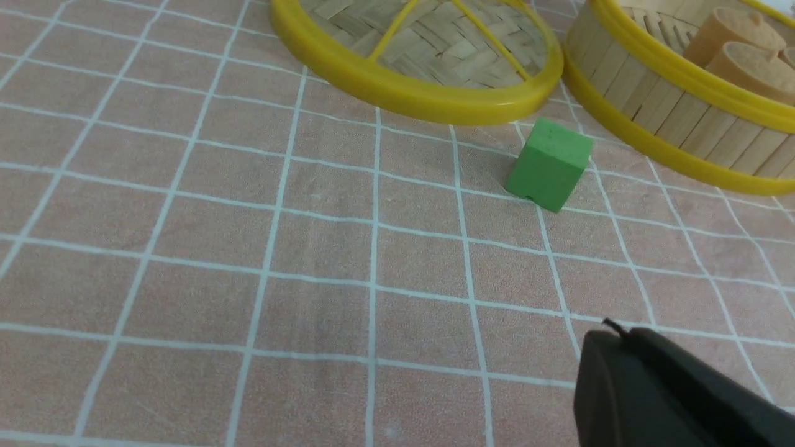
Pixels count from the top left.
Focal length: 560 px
Input: Find the true width of the green cube located at <549, 164>.
1: 36 millimeters
2: 21 millimeters
3: 12 millimeters
4: 7 millimeters
Output: 1
Input: I want to know how far the green cube located at <549, 164> is from the camera.
1: 659 millimeters
2: 1392 millimeters
3: 312 millimeters
Output: 3
